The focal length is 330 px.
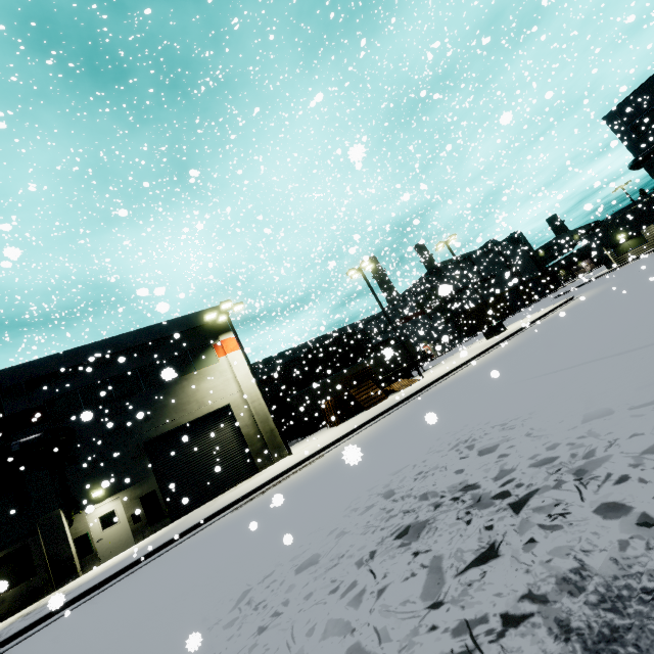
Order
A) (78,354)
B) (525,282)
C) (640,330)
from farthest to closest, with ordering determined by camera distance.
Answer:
1. (525,282)
2. (78,354)
3. (640,330)

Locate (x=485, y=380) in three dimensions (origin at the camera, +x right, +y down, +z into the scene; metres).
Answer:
(5.84, 1.97, 12.01)

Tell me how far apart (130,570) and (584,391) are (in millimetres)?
14305

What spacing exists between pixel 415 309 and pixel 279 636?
58100 millimetres

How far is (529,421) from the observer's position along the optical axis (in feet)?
19.2

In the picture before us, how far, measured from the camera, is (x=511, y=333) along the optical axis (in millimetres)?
22734

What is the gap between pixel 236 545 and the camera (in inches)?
307

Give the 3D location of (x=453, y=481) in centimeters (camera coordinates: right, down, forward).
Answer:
(195, 239, 505)

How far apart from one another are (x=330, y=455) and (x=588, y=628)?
40.0 ft

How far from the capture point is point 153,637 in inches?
203

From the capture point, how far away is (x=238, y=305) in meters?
21.0

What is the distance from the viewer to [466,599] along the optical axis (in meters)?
2.72

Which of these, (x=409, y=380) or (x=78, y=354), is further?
(x=409, y=380)

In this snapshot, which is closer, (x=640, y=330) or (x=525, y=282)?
(x=640, y=330)

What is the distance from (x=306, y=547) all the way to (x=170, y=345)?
18.0m

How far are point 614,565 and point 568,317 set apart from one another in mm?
18966

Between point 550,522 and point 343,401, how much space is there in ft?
67.3

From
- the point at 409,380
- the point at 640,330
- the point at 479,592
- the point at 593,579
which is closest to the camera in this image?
the point at 593,579

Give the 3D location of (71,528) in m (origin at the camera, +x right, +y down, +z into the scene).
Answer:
(-12.35, 9.74, 15.78)

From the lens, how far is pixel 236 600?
4.92 m

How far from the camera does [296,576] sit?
183 inches

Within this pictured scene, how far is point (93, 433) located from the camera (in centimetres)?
1750
